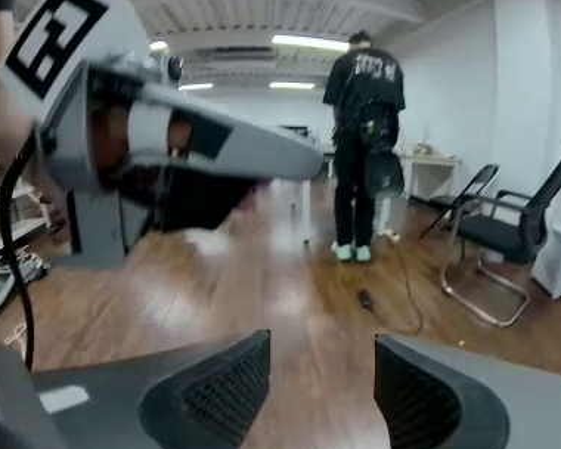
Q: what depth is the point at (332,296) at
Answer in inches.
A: Somewhere near 46.0 in.
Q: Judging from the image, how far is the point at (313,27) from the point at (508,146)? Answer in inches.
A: Roughly 141.8 in.
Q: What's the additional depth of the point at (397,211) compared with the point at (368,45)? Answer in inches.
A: The gap is 50.6 in.
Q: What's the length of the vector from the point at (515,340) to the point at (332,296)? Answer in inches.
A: roughly 39.2 in
